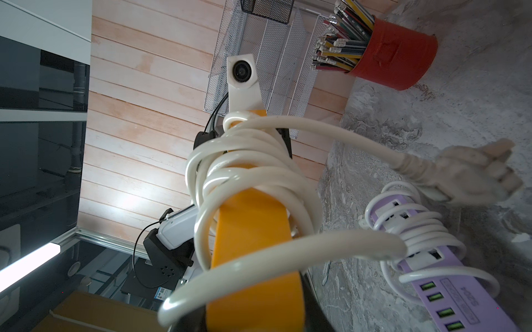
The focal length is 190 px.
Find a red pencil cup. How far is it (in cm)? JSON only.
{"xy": [399, 53], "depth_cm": 32.4}
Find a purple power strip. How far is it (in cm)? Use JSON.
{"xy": [475, 314], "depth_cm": 15.8}
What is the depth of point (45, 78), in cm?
179.8
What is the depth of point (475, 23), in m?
0.263
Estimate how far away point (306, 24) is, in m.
0.580
